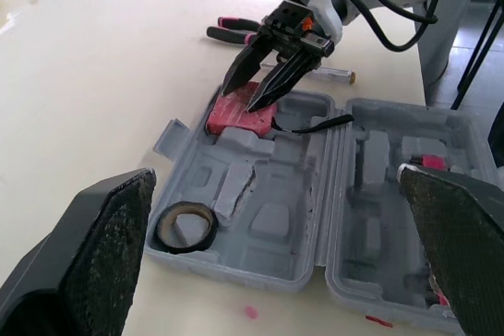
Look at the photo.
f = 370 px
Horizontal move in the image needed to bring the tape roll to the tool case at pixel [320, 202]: right.
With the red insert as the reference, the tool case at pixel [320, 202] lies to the right in the picture.
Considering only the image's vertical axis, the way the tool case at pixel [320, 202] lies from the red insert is down.
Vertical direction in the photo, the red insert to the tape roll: down.
